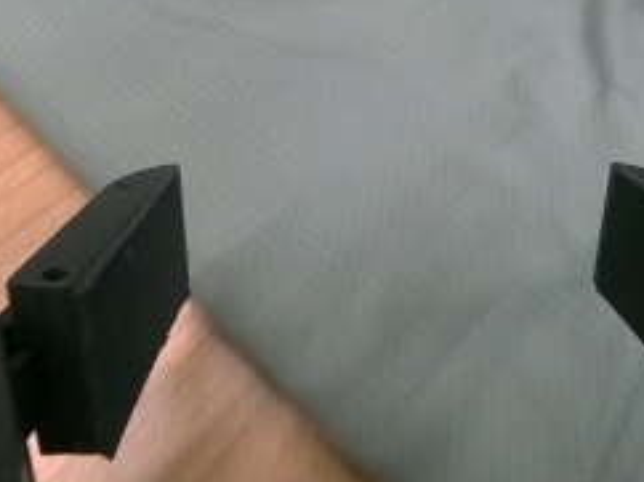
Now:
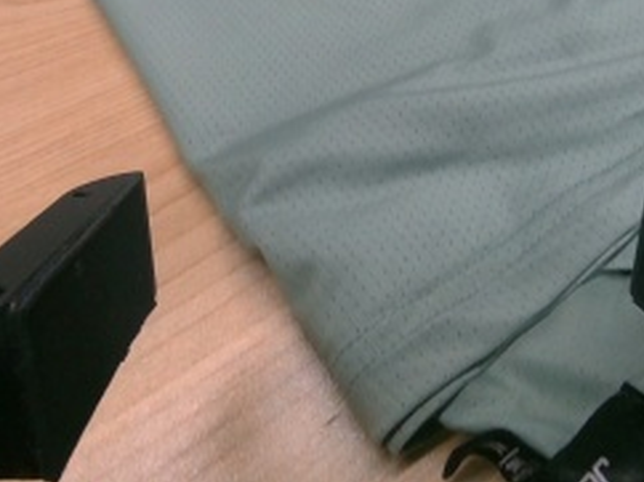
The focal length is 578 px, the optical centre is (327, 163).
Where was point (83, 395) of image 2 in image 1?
on the gripper
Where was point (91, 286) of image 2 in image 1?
on the gripper
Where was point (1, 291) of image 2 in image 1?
on the gripper
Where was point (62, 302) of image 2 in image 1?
on the gripper
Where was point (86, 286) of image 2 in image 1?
on the gripper
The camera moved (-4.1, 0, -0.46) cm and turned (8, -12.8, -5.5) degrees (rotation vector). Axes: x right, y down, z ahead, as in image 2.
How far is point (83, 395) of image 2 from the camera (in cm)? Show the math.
Match in image 1: it moves with the camera, so can't triangulate
Depth ≈ 7.3 cm
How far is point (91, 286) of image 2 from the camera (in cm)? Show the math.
Match in image 1: it moves with the camera, so can't triangulate
Depth ≈ 7.5 cm
